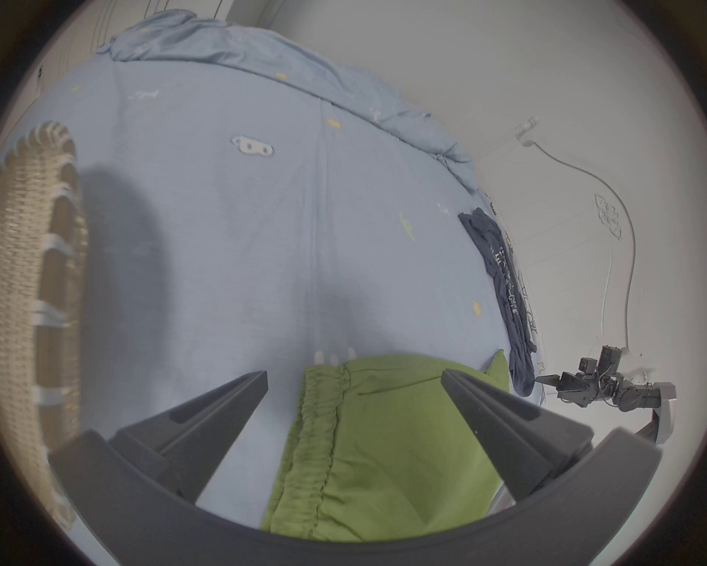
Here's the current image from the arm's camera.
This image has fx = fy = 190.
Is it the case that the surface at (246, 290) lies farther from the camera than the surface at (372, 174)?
no
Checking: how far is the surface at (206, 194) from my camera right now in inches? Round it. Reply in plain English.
About 5 in.
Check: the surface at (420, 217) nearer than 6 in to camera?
no
